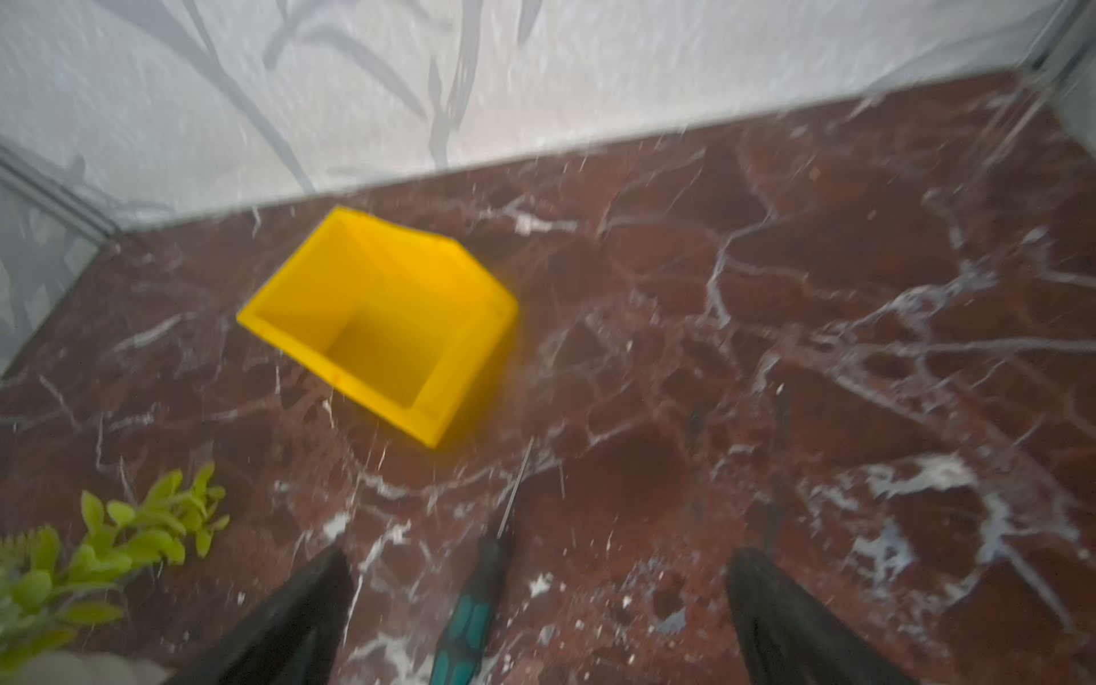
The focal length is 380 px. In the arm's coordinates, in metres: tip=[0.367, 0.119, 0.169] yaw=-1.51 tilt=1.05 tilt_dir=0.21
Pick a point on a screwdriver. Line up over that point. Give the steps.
Screwdriver: pixel (458, 655)
Spot straight below the gripper: (606, 590)
Offset right in the picture ~ -0.079 m
Offset up in the picture ~ -0.029 m
Picture right, in the arm's axes = (cos(yaw), sin(yaw)) = (cos(-1.51), sin(-1.51)) = (0.061, -0.998)
Picture up, in the arm's axes = (-sin(yaw), cos(yaw)) = (0.998, 0.061)
Move = offset right * picture right + offset up * picture up = -0.079 * (0.061, -0.998) + (-0.029) * (0.998, 0.061) = (-0.034, 0.077) m
Target = tip + move = (0.367, 0.119) + (-0.034, 0.077) = (0.333, 0.196) m
Distance to move = sqrt((-0.034)**2 + 0.077**2) = 0.084 m
Lined up already (within 0.02 m)? 0.084 >= 0.02, so no
